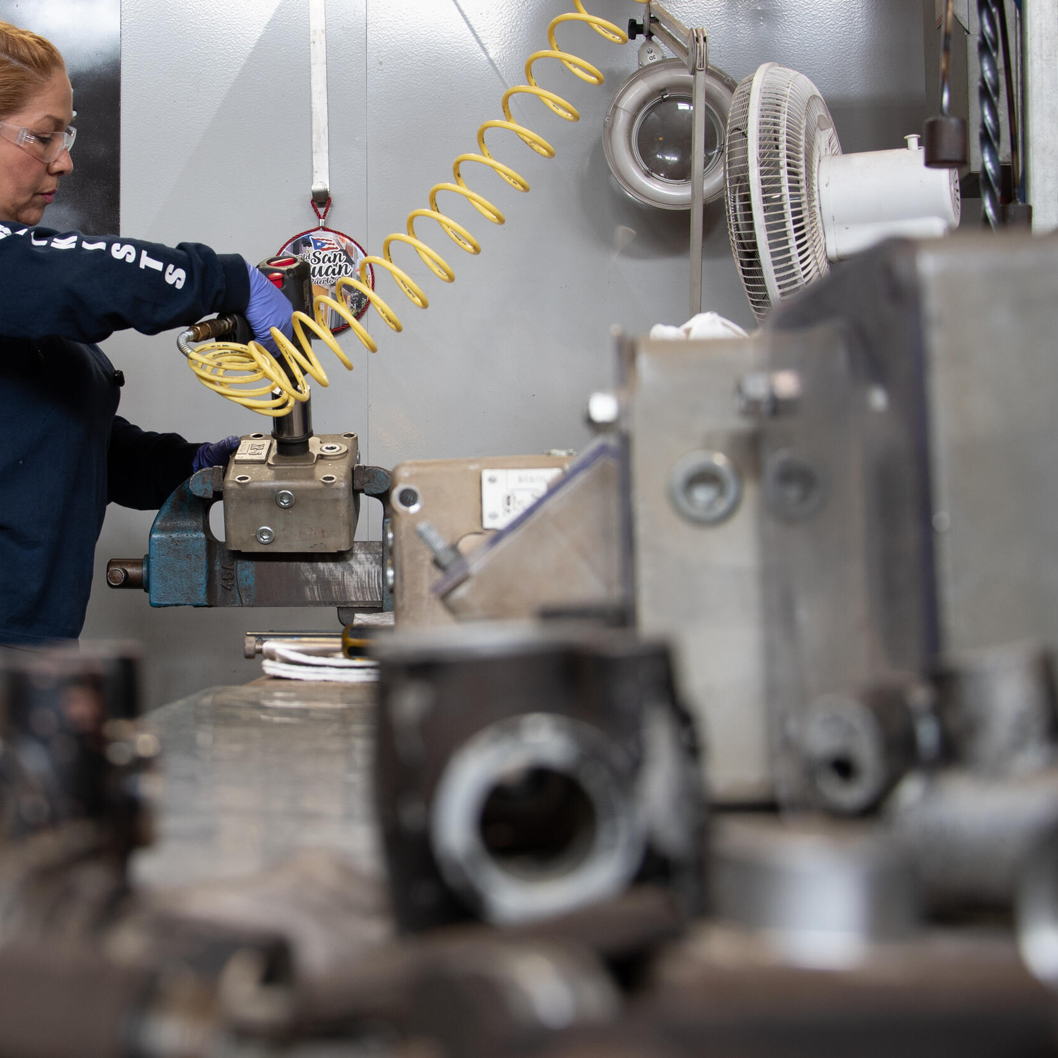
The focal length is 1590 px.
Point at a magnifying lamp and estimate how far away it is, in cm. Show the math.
Position in the image: (667, 134)
Endpoints: (654, 206), (678, 58)
Size in pixels = sqrt((678 - 654)^2 + (206 - 58)^2) = 150 px
True size ≈ 20.9 cm
Depth = focal length * true size / size in pixels = 1590 * 20.9 / 150 = 221.5 cm
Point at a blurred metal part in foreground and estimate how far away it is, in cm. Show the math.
Position in the image: (531, 774)
Endpoints: (377, 771), (694, 774)
Size in pixels = sqrt((694 - 377)^2 + (774 - 771)^2) = 317 px
True size ≈ 14.8 cm
Depth = focal length * true size / size in pixels = 1590 * 14.8 / 317 = 74.2 cm
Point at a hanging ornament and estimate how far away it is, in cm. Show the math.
Position in the image: (333, 265)
Endpoints: (317, 208), (361, 317)
Size in pixels = sqrt((361 - 317)^2 + (317 - 208)^2) = 118 px
True size ≈ 18.3 cm
Depth = focal length * true size / size in pixels = 1590 * 18.3 / 118 = 246.6 cm
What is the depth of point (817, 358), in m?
0.92
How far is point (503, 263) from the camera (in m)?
2.46
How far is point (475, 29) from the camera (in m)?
2.48
